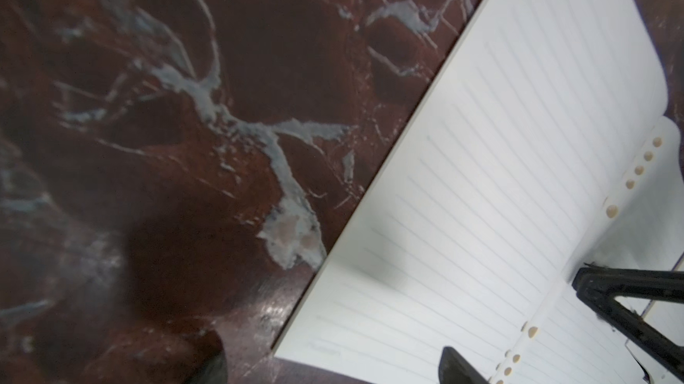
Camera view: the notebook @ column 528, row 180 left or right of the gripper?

right

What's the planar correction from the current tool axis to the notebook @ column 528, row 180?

10.0 centimeters right / 4.1 centimeters up

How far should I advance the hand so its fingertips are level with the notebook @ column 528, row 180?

6.3 centimeters

